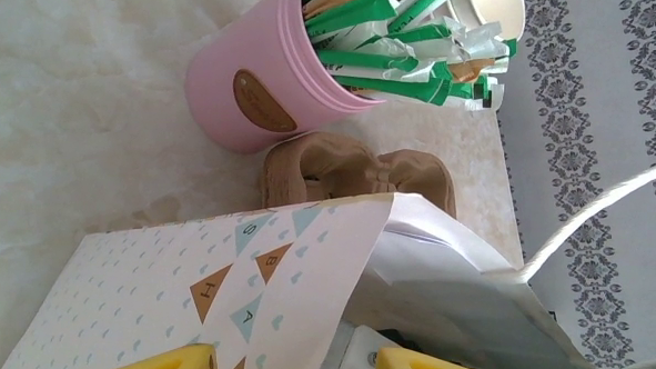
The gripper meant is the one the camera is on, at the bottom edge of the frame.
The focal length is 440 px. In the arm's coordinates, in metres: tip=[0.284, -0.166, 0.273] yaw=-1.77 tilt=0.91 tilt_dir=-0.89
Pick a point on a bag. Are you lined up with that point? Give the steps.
Bag: pixel (260, 286)
Where the gripper would land if lowered vertically: (136, 332)
Offset right in the image: about 0.014 m
Offset up in the image: about 0.018 m
Image right, in the arm's axes = (cos(yaw), sin(yaw)) = (cos(-1.77), sin(-1.77)) = (-0.198, -0.980)
Image up, in the arm's axes = (-sin(yaw), cos(yaw)) = (0.980, -0.198)
Move = offset right * image right + offset up * image up = 0.014 * (-0.198, -0.980) + 0.018 * (0.980, -0.198) = (0.015, -0.017) m
New position = tip + move = (0.284, -0.166) + (0.015, -0.017) = (0.299, -0.183) m
Distance to move = sqrt(0.015^2 + (-0.017)^2) = 0.023 m
Lined up (within 0.02 m)? 0.023 >= 0.02, so no
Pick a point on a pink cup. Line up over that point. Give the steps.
Pink cup: pixel (260, 89)
Where the gripper would land if lowered vertically: (136, 332)
Offset right in the image: about 0.095 m
Offset up in the image: about 0.154 m
Image right, in the arm's axes = (cos(yaw), sin(yaw)) = (cos(-1.77), sin(-1.77)) = (-0.198, -0.980)
Image up, in the arm's axes = (-sin(yaw), cos(yaw)) = (0.980, -0.198)
Move = offset right * image right + offset up * image up = 0.095 * (-0.198, -0.980) + 0.154 * (0.980, -0.198) = (0.132, -0.124) m
New position = tip + move = (0.284, -0.166) + (0.132, -0.124) = (0.416, -0.290) m
Distance to move = sqrt(0.132^2 + (-0.124)^2) = 0.181 m
Already lined up (within 0.02 m)? 0.181 >= 0.02, so no
